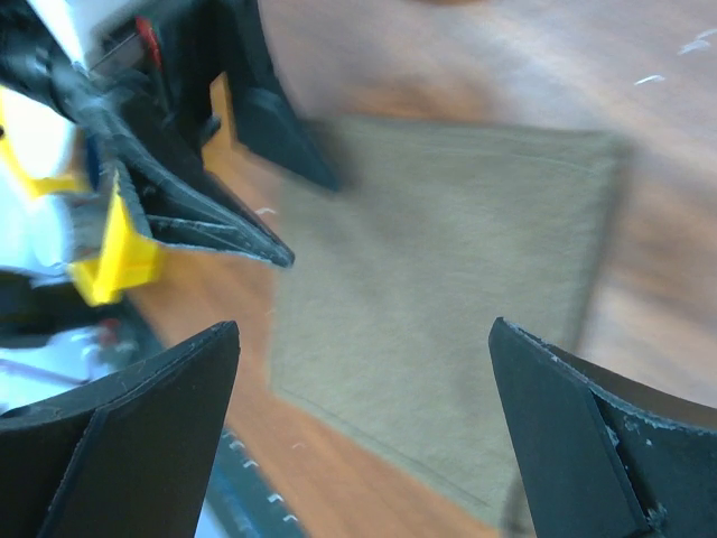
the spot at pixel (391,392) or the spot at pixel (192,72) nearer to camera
the spot at pixel (192,72)
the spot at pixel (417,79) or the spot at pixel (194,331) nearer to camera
the spot at pixel (417,79)
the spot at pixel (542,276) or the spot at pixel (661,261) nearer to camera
the spot at pixel (661,261)
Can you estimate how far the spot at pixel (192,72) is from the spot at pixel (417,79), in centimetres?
13.2 cm
